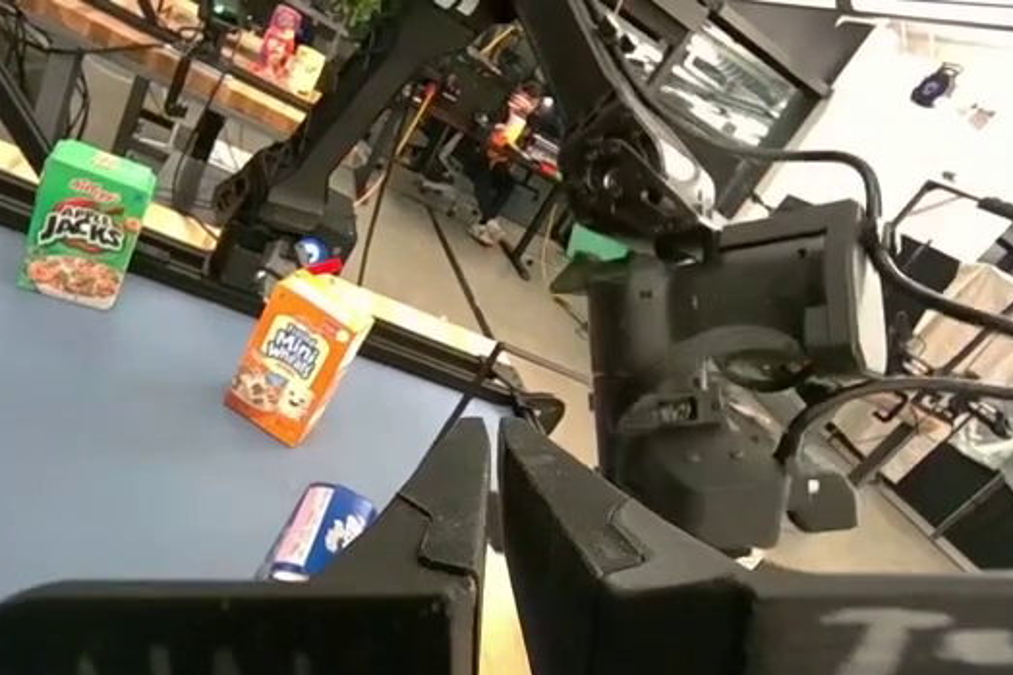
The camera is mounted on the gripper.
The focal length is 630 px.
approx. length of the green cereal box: 0.130 m
